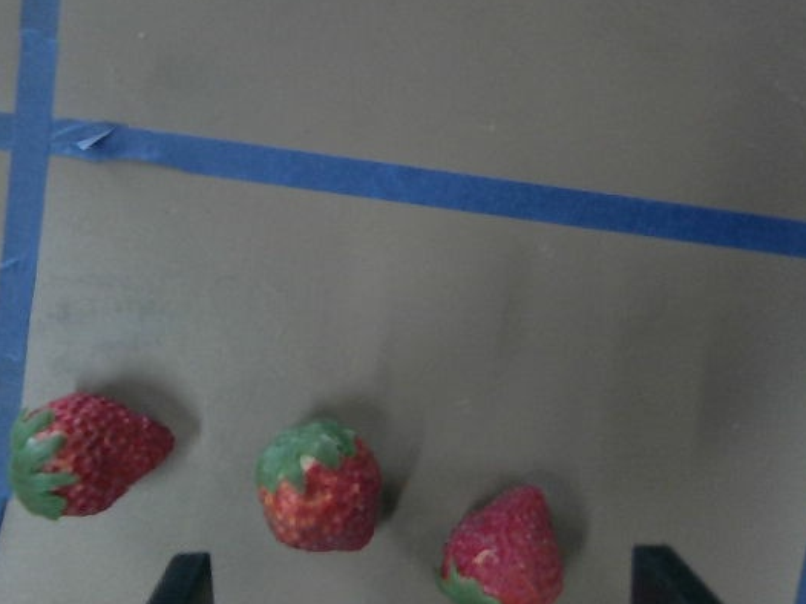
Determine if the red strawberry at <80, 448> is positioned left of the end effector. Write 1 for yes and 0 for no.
1
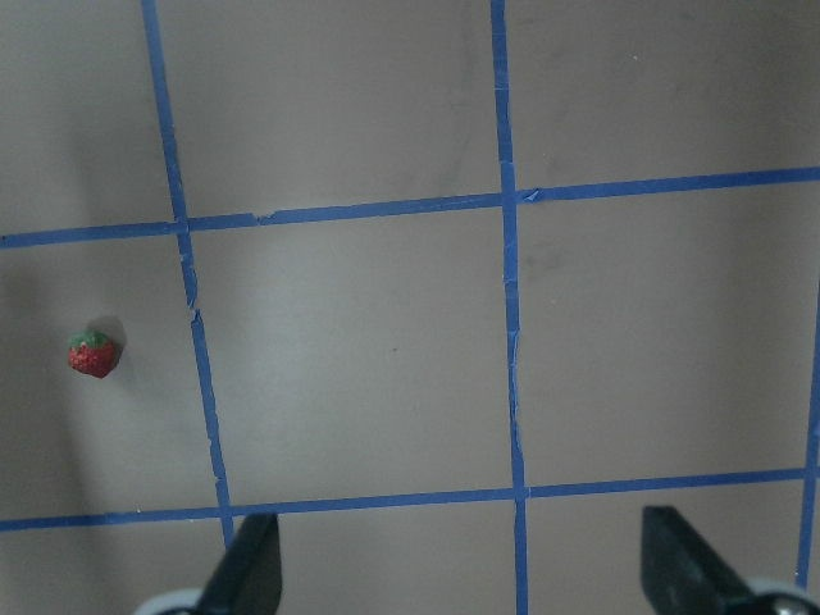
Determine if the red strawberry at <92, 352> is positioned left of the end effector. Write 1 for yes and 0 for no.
1
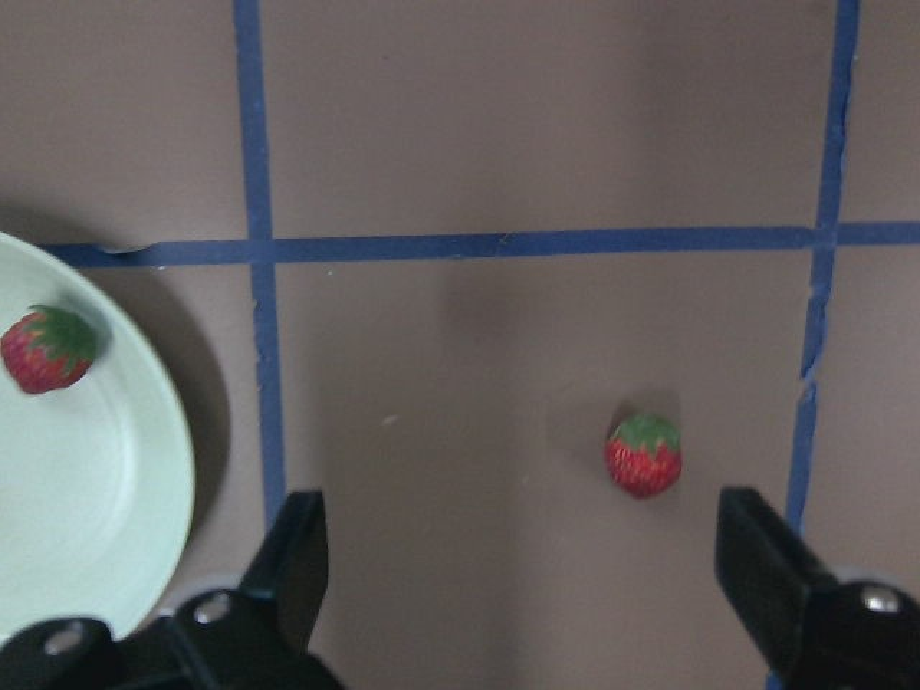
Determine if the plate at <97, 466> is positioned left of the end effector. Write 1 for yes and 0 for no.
1
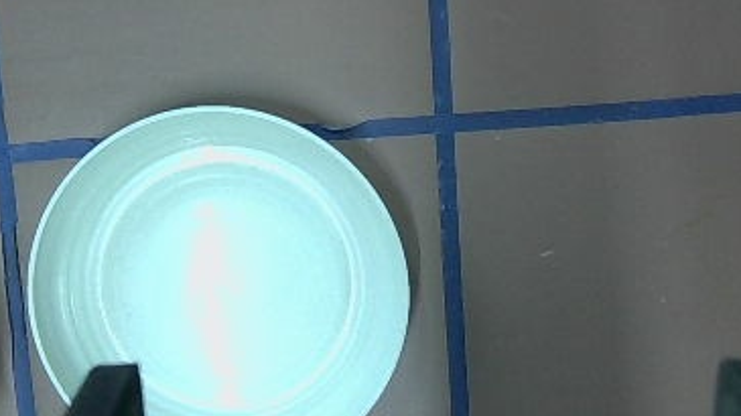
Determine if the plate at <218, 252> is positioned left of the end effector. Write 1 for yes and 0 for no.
1
